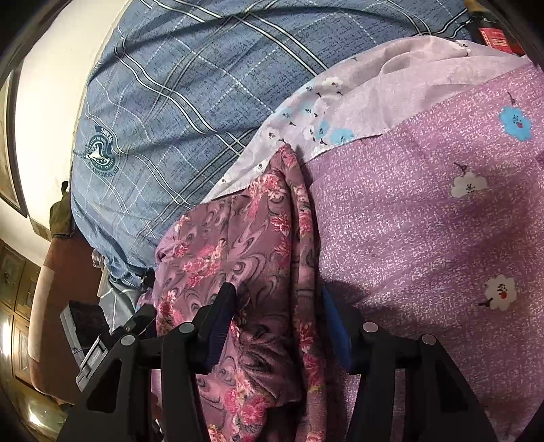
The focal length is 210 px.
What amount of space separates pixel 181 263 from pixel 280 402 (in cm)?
19.9

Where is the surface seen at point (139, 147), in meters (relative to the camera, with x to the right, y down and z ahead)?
(-0.236, -0.146, 0.288)

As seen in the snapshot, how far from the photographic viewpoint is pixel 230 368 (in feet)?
0.37

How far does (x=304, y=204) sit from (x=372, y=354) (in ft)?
0.38

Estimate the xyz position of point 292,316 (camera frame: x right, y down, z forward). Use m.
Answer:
(0.010, 0.050, 0.115)

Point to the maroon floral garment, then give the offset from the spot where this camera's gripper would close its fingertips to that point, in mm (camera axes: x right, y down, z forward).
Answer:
(238, 245), offset (-31, -25, 42)

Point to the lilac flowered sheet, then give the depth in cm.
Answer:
[425,221], 8.5 cm

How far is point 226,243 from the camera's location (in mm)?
190

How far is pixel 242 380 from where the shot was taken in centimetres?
9.0

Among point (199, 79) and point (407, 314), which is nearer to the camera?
point (407, 314)

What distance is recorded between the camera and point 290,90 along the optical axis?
20.1cm

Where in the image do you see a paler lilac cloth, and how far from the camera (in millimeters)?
(357, 95), 136 millimeters

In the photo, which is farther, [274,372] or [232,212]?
[232,212]

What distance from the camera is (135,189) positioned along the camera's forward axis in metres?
0.36

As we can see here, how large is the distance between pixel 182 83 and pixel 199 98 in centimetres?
3.8

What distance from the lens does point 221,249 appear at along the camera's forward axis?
0.626 feet

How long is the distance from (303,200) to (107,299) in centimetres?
81.8

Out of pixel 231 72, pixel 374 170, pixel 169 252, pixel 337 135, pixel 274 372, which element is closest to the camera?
pixel 274 372

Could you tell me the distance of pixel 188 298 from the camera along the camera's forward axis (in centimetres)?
18.2

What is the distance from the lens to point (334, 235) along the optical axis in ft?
0.42

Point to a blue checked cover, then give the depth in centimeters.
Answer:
(204, 85), 21.4 centimeters
